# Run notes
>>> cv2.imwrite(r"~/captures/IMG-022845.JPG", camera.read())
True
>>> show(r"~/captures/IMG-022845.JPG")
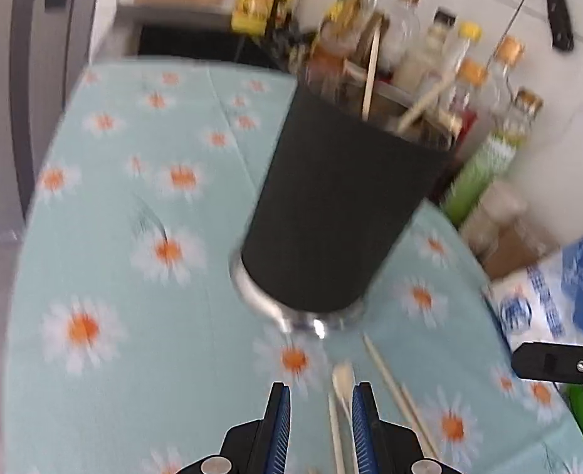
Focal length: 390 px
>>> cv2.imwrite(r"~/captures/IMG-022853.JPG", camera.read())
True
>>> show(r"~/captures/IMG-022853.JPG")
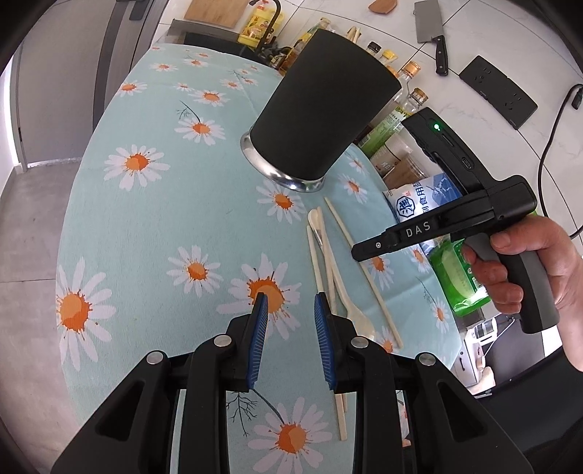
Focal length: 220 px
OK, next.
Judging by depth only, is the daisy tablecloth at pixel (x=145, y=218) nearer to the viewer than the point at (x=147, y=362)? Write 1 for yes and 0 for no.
0
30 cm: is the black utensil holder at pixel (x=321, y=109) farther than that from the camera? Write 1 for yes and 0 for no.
0
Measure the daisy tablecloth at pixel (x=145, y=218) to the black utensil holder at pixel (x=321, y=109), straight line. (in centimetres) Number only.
17
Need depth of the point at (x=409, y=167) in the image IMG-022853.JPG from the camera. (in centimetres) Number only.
36
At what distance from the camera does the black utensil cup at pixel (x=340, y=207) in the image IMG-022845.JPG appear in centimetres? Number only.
22
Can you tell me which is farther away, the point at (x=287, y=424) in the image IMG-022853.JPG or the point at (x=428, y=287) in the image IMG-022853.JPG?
point at (x=428, y=287) in the image IMG-022853.JPG
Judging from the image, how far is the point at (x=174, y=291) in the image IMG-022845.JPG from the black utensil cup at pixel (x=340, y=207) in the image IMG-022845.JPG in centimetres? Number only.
14
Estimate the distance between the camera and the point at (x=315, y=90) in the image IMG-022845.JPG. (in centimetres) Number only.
20
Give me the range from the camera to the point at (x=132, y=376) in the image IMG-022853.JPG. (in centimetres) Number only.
5
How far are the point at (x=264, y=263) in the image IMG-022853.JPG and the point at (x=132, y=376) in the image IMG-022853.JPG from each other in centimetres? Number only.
13
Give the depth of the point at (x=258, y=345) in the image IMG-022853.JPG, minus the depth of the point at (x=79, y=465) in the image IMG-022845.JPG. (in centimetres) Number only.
-7
